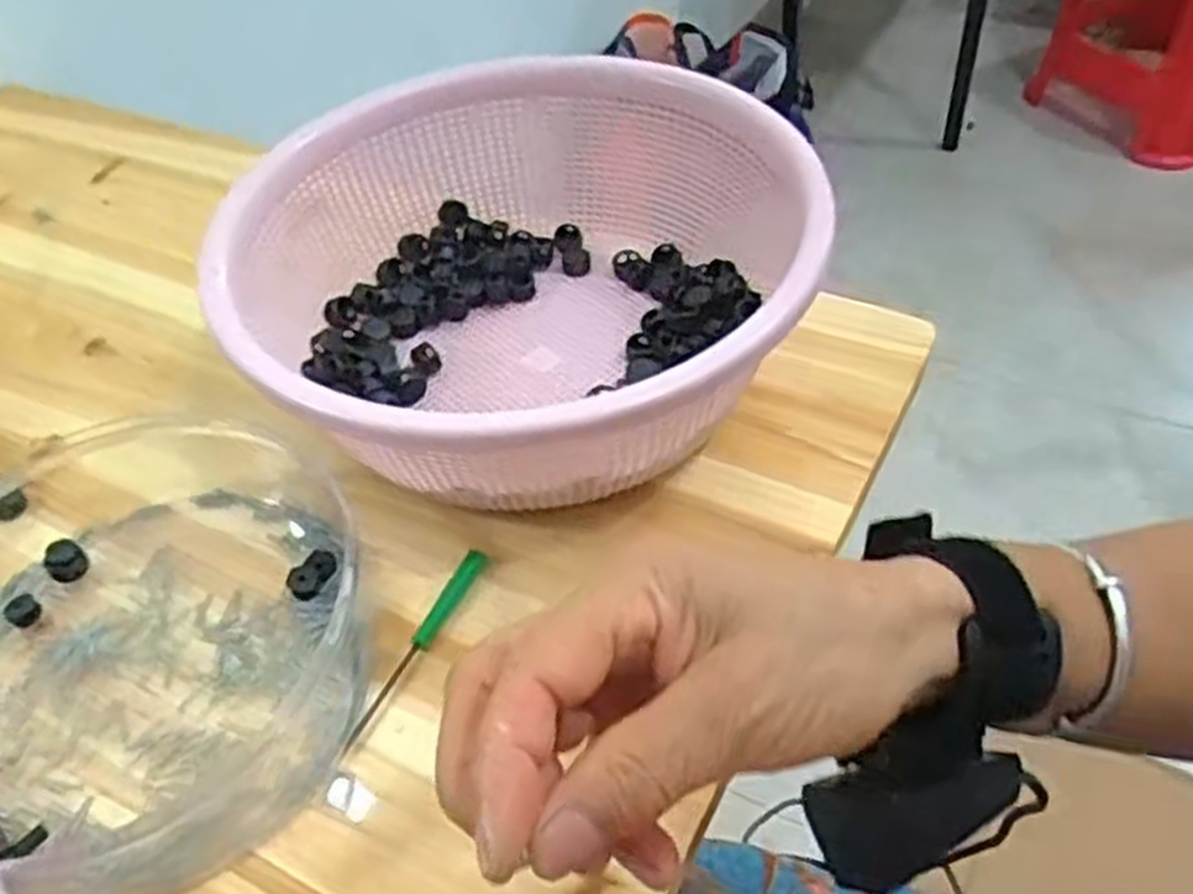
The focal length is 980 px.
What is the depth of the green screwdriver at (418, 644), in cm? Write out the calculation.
Opposite edges: (481, 552), (342, 752)
True span parallel to the image plane ≈ 10.2 cm
Span in pixels = √((481 - 342)² + (752 - 552)²) = 244 px
Depth = focal length · true span / span in pixels = 980 · 10.2 / 244 = 41.0 cm
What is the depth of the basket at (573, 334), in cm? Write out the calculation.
Opposite edges: (196, 264), (826, 264)
True span parallel to the image plane ≈ 30.5 cm
Span in pixels = 826 - 196 = 630 px
Depth = focal length · true span / span in pixels = 980 · 30.5 / 630 = 47.4 cm
